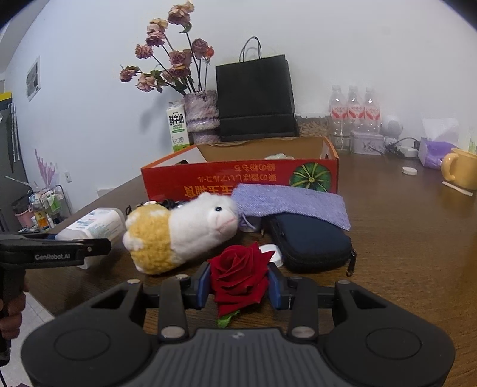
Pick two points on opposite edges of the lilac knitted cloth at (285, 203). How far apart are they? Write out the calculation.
Real span ≈ 13.7 cm
Edges: (231, 196), (346, 212)
Apparent span = sqrt((346 - 231)^2 + (212 - 196)^2) = 116 px
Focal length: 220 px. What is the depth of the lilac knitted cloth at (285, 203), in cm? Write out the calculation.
Distance from the camera = focal length * real span / apparent span = 220 * 13.7 / 116 = 26.0 cm
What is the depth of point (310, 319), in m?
0.063
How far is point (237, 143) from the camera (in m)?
0.525
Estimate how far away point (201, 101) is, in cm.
69.7
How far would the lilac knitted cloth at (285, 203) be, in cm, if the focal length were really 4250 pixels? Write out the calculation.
Distance from the camera = focal length * real span / apparent span = 4250 * 13.7 / 116 = 501.9 cm
